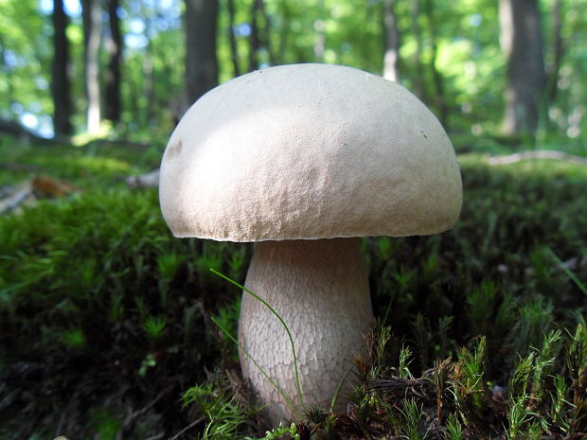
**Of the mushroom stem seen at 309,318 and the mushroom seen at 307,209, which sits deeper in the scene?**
The mushroom stem

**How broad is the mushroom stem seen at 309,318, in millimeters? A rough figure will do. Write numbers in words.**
Forty-nine millimetres

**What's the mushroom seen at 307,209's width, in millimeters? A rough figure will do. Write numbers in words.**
One hundred twenty millimetres

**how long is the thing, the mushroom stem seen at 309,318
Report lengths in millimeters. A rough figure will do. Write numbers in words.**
Seventy-two millimetres

